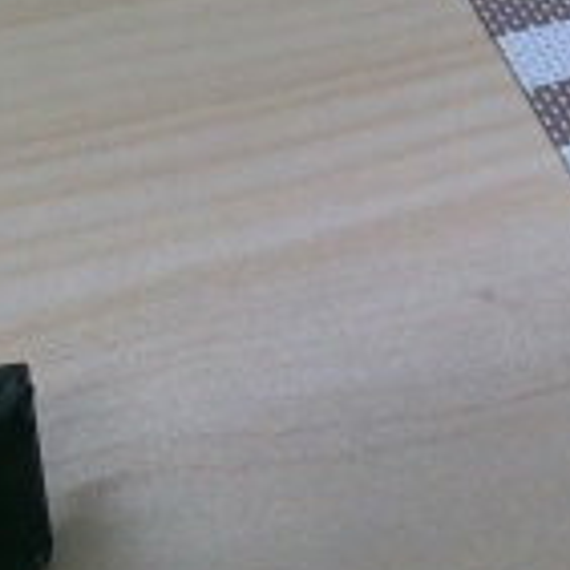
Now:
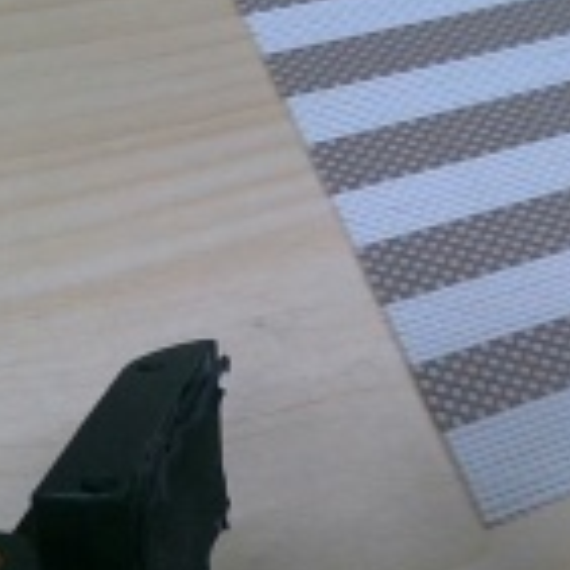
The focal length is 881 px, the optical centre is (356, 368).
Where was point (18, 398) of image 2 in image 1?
[216, 379]
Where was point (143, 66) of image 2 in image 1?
[332, 5]
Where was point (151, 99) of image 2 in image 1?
[344, 40]
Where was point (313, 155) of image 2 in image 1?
[534, 101]
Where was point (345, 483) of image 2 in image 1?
out of view
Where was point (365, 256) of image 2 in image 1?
out of view
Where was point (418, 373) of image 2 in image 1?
out of view
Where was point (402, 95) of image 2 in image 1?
out of view
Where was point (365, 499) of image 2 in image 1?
out of view
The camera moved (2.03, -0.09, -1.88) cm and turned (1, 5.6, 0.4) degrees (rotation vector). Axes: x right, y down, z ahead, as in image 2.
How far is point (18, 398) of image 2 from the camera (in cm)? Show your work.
Same point in image 1: (216, 379)
Lens distortion: small
With the camera's turn undone = (216, 379) rotated by (-1, -5.6, -0.4) degrees = (126, 396)
Disparity in x = 126 - 18 = 108 px
Pixels from centre = 126 - 356 = -230 px
Depth = (focal length * move right - pixels from centre * move ahead) / disparity = (881 * 2.03 - (-230) * (-1.88)) / 108 = (1788.43 - 432.4) / 108 = 1356.03 / 108 = 12.6 cm
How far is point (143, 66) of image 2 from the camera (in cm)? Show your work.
Same point in image 1: (332, 5)
Lens distortion: small
With the camera's turn undone = (332, 5) rotated by (-1, -5.6, -0.4) degrees = (243, 21)
Disparity in x = 243 - 143 = 100 px
Pixels from centre = 243 - 356 = -113 px
Depth = (focal length * move right - pixels from centre * move ahead) / disparity = (881 * 2.03 - (-113) * (-1.88)) / 100 = (1788.43 - 212.44) / 100 = 1575.99 / 100 = 15.8 cm
